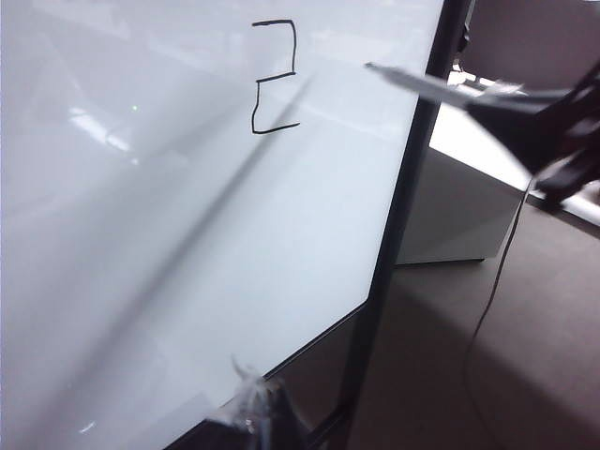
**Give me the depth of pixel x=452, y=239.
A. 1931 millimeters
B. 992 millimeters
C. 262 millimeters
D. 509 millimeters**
A.

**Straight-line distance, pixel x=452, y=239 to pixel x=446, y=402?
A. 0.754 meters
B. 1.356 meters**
A.

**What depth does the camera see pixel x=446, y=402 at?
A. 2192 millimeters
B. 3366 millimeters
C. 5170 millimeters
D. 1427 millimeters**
D.

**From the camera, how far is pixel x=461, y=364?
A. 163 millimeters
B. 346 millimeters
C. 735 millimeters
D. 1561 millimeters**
D.

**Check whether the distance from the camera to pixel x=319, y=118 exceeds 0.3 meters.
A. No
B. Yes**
B.

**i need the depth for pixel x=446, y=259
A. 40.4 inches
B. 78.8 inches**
B.

